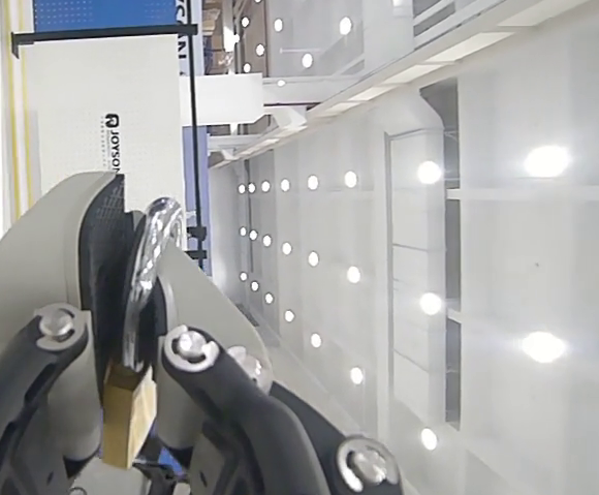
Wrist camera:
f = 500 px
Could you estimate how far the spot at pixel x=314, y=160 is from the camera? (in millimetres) 10033 millimetres
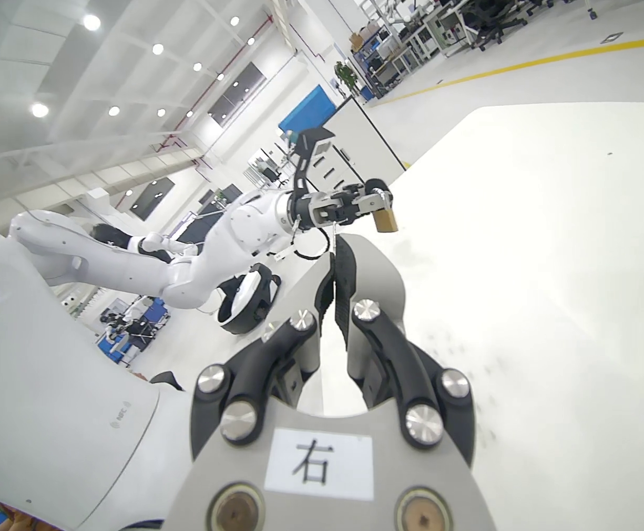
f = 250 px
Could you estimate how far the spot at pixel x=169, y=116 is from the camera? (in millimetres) 5269 millimetres
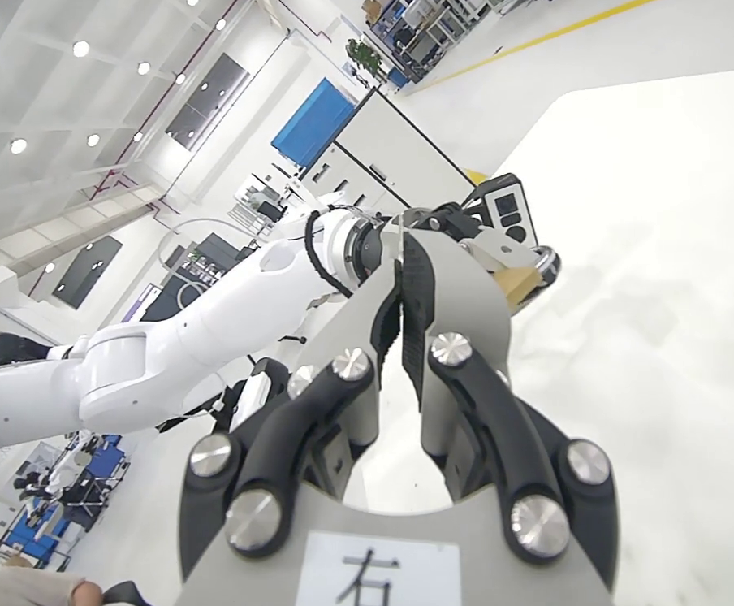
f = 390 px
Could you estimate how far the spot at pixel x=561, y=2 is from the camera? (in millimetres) 2965 millimetres
